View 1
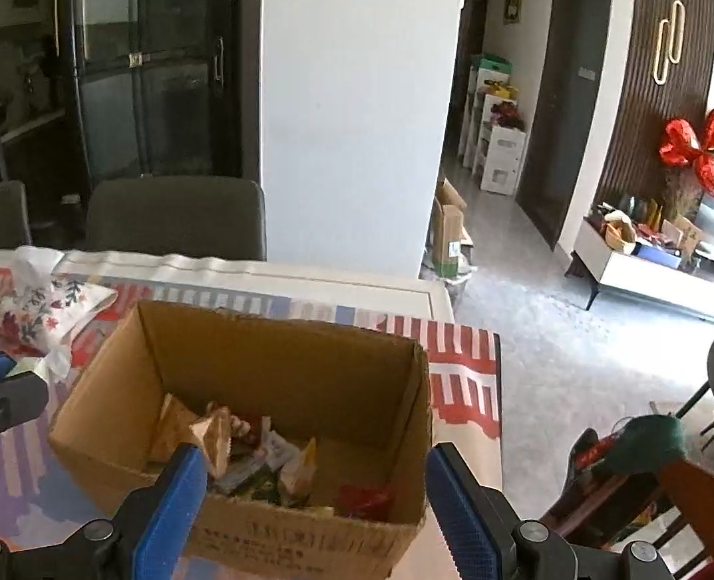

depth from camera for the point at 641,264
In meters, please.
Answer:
1.82 meters
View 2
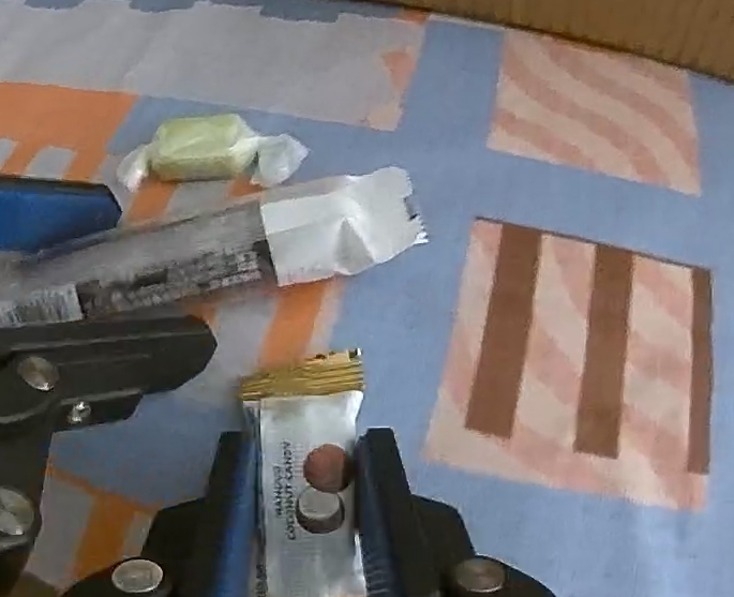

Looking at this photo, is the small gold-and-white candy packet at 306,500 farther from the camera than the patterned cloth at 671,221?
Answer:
no
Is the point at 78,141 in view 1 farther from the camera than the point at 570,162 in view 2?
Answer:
yes
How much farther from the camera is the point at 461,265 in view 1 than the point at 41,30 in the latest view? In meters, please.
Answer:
1.40 meters
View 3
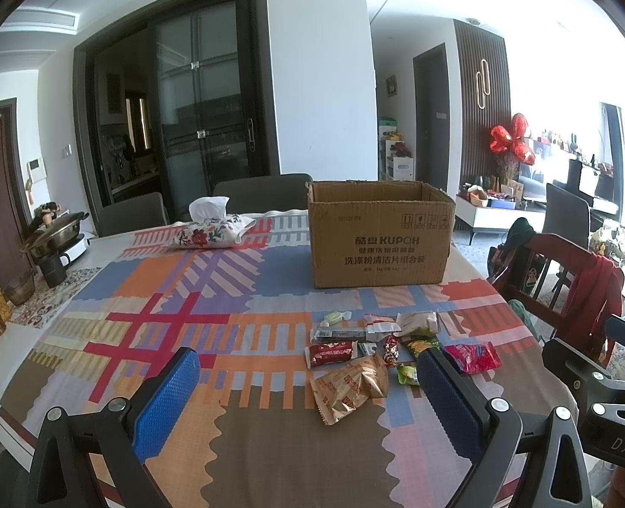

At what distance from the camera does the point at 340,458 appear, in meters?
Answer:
0.19 meters
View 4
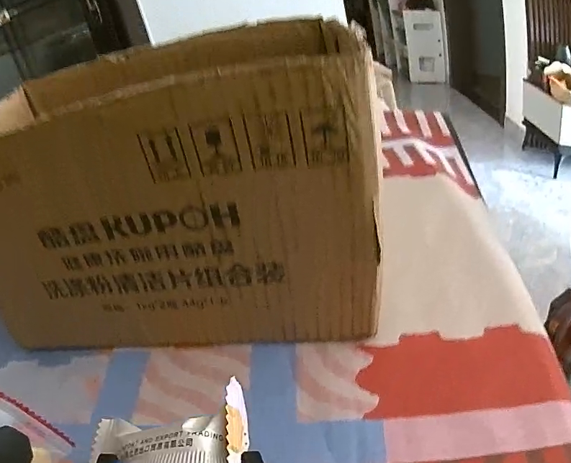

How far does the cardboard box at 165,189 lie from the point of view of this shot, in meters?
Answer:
0.18 meters
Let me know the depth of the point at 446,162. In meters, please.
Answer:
0.44 meters
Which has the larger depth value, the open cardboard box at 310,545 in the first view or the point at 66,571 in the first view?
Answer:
the open cardboard box at 310,545 in the first view
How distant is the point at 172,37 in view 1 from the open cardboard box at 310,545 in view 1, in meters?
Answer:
1.55 meters
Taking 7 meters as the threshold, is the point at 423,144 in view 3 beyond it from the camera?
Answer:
no
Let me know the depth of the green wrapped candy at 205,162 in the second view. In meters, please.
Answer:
0.16 meters
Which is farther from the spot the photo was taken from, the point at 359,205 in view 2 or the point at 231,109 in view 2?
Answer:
the point at 231,109 in view 2
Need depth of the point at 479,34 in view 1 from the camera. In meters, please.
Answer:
3.89 meters
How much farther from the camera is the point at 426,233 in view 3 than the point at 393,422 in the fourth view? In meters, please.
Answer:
0.19 meters
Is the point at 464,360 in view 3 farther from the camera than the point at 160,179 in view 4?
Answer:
yes
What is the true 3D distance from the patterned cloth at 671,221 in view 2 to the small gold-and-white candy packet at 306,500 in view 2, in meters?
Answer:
0.11 meters
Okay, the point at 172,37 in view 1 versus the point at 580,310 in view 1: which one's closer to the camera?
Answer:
the point at 172,37 in view 1
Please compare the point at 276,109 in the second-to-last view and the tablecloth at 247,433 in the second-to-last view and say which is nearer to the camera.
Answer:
the tablecloth at 247,433 in the second-to-last view
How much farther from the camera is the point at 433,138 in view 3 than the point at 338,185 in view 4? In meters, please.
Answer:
2.72 meters
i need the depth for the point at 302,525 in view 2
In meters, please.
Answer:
0.11 meters
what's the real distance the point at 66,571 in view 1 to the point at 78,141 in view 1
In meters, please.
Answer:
1.83 meters
